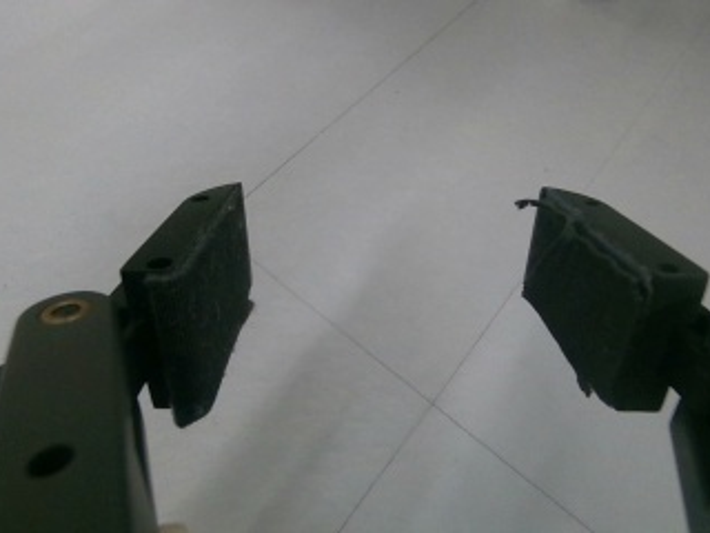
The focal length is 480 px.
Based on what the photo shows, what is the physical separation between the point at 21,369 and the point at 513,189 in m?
0.16

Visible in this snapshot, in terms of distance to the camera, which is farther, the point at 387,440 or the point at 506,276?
the point at 506,276

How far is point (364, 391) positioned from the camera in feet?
0.46

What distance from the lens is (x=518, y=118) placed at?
19.1 centimetres

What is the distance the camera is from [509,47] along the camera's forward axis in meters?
0.21

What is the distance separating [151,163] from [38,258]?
50 mm

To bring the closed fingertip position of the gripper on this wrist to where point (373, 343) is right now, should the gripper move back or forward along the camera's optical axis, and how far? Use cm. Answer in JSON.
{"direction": "forward", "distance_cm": 4.0}

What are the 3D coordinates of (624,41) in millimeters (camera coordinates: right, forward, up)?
(122, 216, 102)

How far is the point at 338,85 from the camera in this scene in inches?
7.81

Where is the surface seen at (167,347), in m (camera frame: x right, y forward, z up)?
(-0.031, 0.080, -0.013)

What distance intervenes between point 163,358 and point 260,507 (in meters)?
0.07

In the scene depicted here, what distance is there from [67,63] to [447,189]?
166 mm

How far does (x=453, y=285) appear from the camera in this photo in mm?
157

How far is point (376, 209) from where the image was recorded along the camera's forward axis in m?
0.17

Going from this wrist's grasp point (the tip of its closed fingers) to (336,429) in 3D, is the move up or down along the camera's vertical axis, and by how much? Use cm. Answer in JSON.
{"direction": "down", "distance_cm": 5.0}

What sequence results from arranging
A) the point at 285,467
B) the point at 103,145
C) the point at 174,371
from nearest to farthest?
the point at 174,371
the point at 285,467
the point at 103,145

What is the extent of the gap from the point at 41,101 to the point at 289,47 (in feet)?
0.34

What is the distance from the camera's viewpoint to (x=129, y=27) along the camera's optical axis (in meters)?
0.21

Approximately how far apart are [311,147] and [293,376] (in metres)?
0.09

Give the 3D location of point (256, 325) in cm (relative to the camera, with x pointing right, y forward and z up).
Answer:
(-3.0, 14.9, -1.8)

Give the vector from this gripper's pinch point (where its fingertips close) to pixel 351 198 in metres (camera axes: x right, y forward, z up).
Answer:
(-0.006, 0.065, 0.020)

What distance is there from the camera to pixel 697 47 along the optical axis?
216 millimetres

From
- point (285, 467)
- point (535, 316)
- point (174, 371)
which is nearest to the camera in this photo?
point (174, 371)

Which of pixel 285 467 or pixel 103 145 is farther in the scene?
pixel 103 145

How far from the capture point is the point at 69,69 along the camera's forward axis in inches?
7.83

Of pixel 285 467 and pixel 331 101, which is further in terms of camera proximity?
pixel 331 101

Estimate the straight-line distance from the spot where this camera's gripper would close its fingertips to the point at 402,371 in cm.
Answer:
5.1
